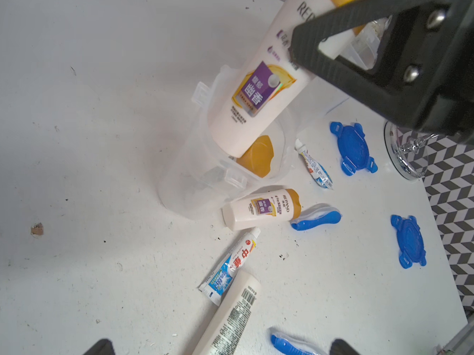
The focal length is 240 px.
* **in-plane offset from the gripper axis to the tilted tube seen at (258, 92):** right: 3.0 centimetres, up: 8.3 centimetres
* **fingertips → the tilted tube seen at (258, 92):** 13.6 centimetres
